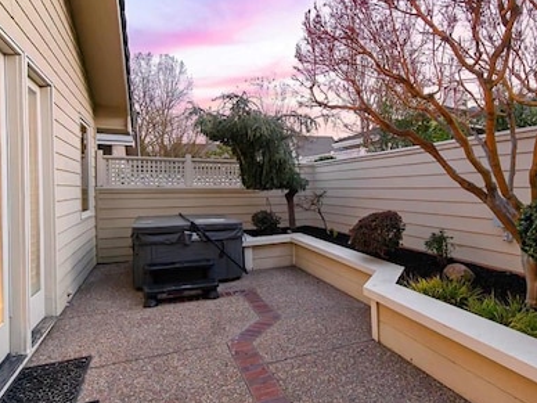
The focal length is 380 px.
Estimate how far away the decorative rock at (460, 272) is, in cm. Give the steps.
Edges: (442, 271), (474, 275)
Physical size ~ 33.3 cm
Size in pixels = sqrt((474 - 442)**2 + (275 - 271)**2) = 32 px
Depth = focal length * physical size / size in pixels = 380 * 33.3 / 32 = 395.4 cm
